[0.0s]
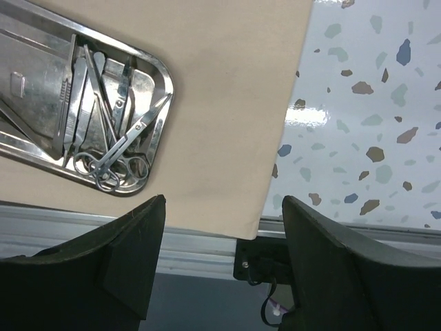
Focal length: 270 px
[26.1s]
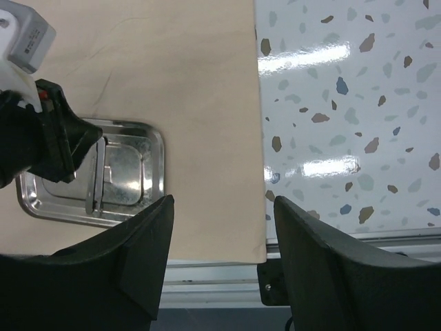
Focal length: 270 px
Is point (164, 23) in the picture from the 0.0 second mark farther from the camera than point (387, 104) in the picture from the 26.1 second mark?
no
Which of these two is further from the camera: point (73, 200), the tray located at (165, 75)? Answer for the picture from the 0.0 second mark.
point (73, 200)
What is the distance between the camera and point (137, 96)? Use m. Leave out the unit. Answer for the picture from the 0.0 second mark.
0.266
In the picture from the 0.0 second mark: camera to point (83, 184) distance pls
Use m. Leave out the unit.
0.311
